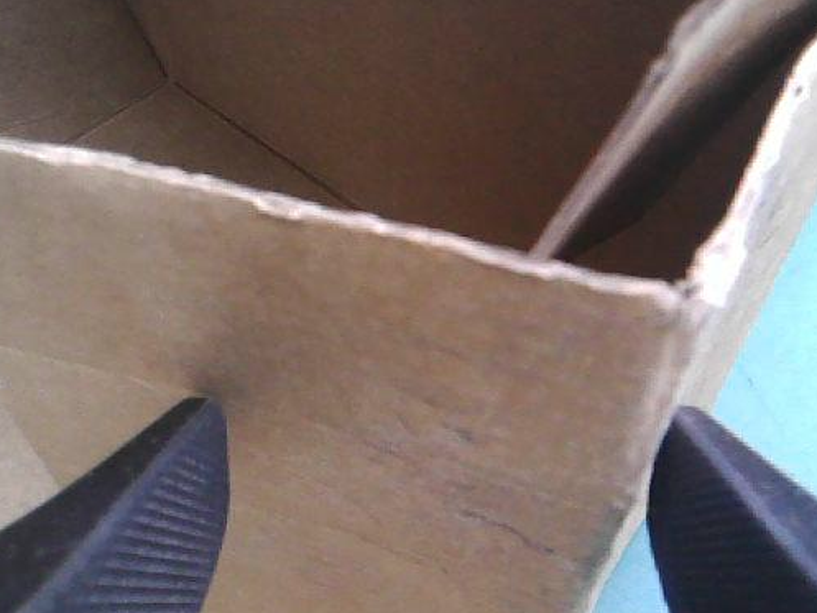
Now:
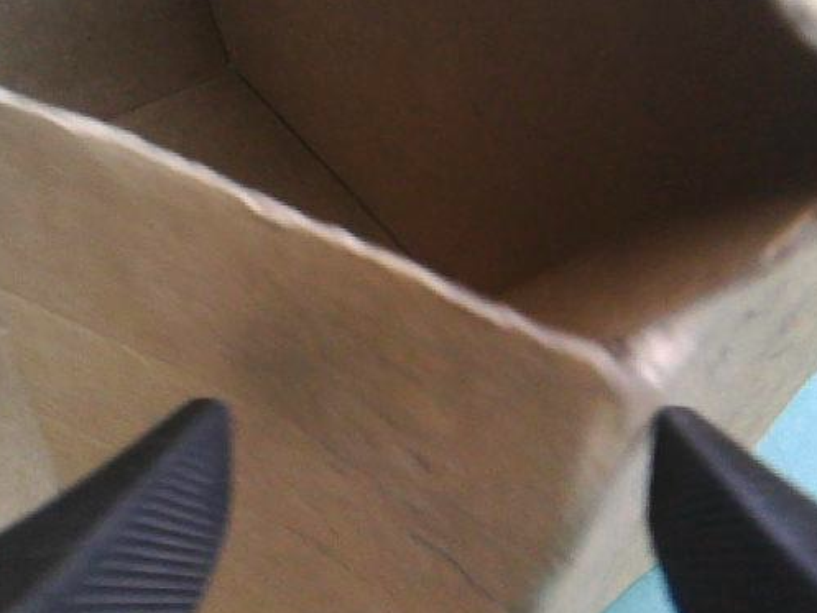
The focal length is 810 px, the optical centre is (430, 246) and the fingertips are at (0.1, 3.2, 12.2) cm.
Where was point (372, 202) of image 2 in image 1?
[335, 183]
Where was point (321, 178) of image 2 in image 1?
[278, 169]
